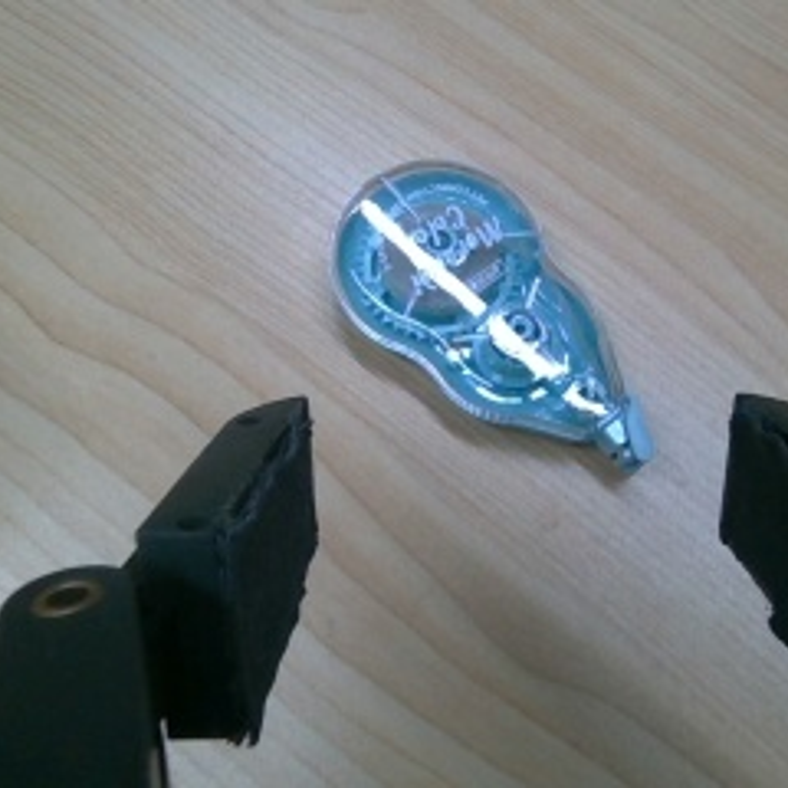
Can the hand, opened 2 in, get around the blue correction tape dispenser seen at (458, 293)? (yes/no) Yes
